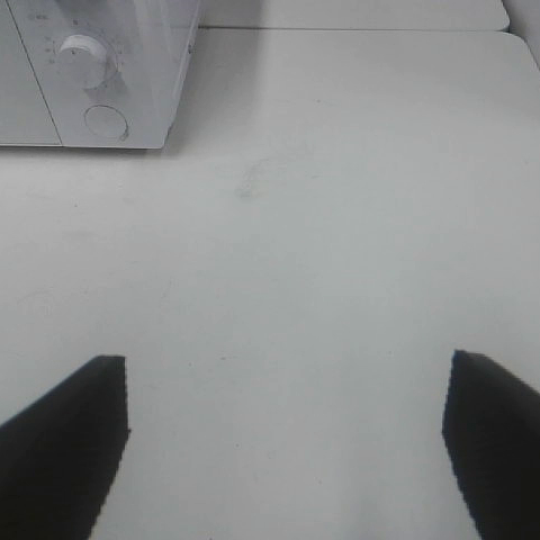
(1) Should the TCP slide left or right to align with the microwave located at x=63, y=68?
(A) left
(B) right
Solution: A
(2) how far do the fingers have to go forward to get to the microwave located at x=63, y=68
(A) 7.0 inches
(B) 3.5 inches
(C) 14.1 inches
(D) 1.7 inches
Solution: C
